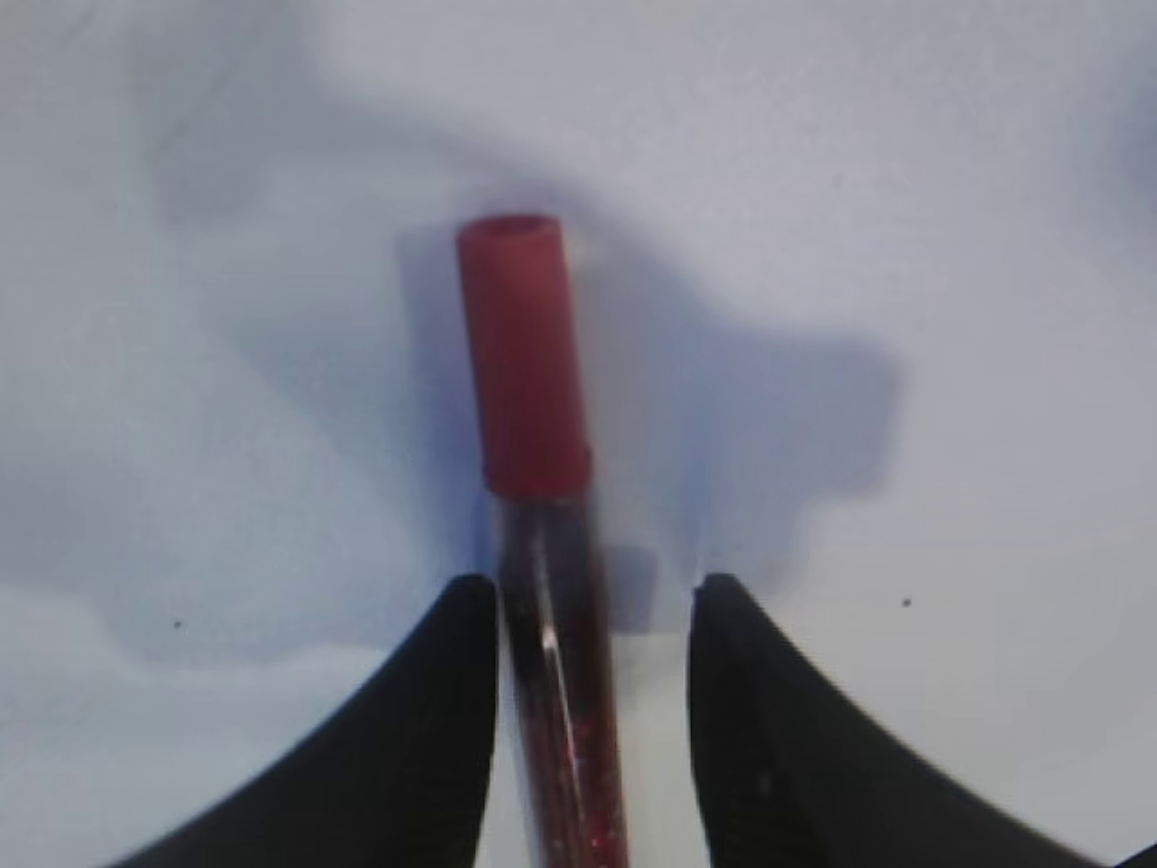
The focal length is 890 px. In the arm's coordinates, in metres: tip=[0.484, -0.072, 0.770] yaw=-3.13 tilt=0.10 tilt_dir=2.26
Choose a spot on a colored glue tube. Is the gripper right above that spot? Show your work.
Colored glue tube: pixel (545, 543)
Where the gripper would land: (596, 639)
Gap right in the picture ≈ -0.007 m
Gap up in the picture ≈ 0.018 m
Picture right, in the arm's axes = (cos(yaw), sin(yaw)) = (cos(-3.13), sin(-3.13)) = (-1.000, -0.012)
Picture up, in the arm's axes = (-sin(yaw), cos(yaw)) = (0.012, -1.000)
Move = gap right · picture right + gap up · picture up = -0.007 · (-1.000, -0.012) + 0.018 · (0.012, -1.000) = (0.007, -0.018) m
Goal = tip + move = (0.484, -0.072) + (0.007, -0.018) = (0.491, -0.090) m
Distance to move = √(0.007² + (-0.018)²) = 0.019 m
Lined up (within 0.02 m)? 0.019 < 0.02, so yes
